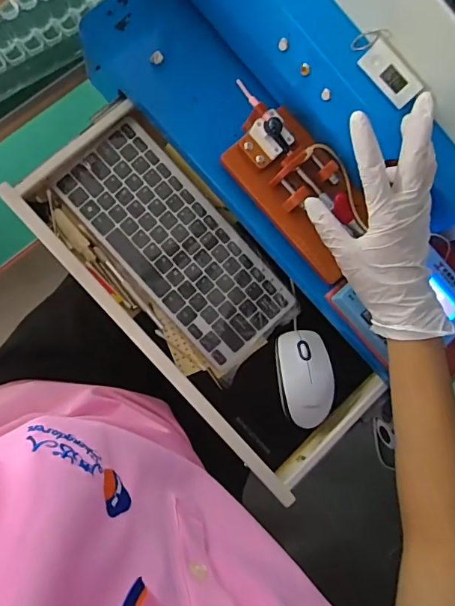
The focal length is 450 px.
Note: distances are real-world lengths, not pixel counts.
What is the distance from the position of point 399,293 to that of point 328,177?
13.3cm

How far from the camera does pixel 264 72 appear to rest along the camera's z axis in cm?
43.9

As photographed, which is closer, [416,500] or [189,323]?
[416,500]

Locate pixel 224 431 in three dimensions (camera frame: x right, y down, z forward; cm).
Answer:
(-0.4, 13.2, 46.1)

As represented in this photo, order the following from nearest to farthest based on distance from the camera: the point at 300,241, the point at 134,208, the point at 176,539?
the point at 176,539, the point at 300,241, the point at 134,208

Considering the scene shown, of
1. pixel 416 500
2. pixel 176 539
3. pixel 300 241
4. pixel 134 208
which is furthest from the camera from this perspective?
pixel 134 208

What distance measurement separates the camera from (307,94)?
0.42 meters

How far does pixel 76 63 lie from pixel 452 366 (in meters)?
0.53

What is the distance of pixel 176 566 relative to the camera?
0.817ft

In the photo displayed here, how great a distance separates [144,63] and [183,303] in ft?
0.82

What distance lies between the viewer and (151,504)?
0.897 feet

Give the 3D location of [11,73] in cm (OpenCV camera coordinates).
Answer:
(-24.1, -25.5, 48.3)

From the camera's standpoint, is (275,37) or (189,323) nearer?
(275,37)

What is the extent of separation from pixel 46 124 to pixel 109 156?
1.431 ft

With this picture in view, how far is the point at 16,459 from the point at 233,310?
319mm

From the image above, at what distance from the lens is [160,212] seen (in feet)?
1.62

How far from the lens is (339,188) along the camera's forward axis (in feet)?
1.45

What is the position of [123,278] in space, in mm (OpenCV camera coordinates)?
(-116, -27, 487)

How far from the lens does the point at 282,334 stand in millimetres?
504

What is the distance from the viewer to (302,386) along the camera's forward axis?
48.1cm

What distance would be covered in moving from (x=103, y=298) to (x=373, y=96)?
314mm

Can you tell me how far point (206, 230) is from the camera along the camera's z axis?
496 mm
